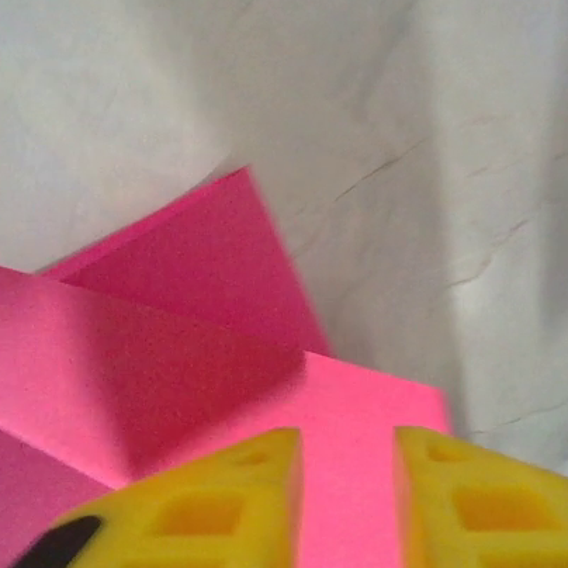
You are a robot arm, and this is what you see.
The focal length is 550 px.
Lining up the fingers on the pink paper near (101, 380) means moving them 0.05 m to the left and 0.00 m up.
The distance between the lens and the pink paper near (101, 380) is 0.10 m.
